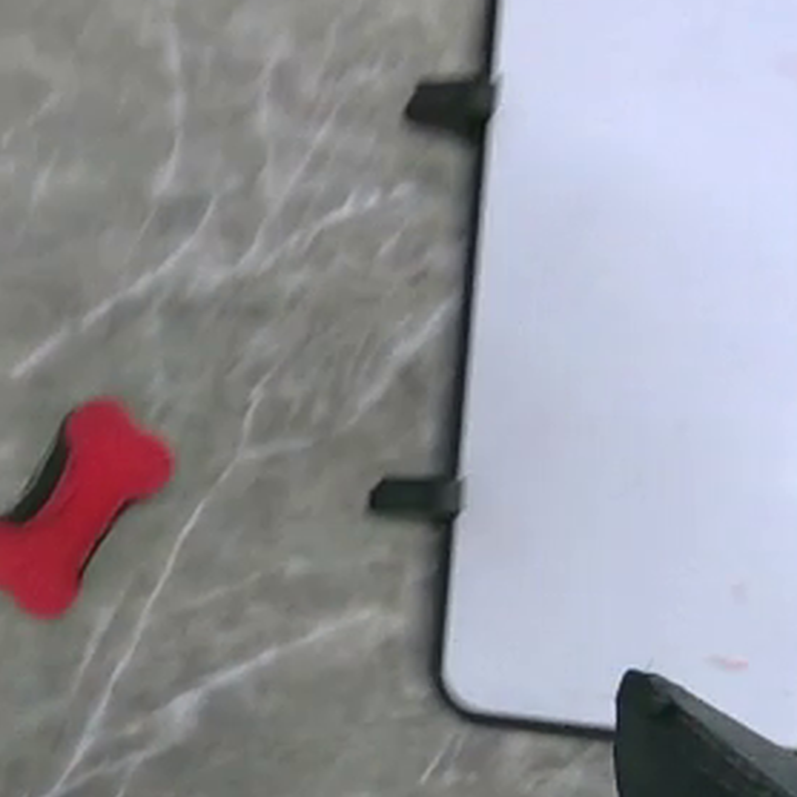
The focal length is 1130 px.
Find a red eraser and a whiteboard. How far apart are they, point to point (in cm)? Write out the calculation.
Red eraser: pixel (32, 551), depth ~ 36.0 cm
Whiteboard: pixel (789, 290), depth ~ 38.4 cm
Difference in the image plane ~ 26.9 cm
Depth difference = 38.4 - 36.0 = 2.4 cm
Total distance = sqrt(difference in the image plane**2 + depth difference**2) = sqrt(26.9**2 + 2.4**2) = 27.0 cm
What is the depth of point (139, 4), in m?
0.39
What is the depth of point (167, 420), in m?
0.40
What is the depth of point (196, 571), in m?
0.40
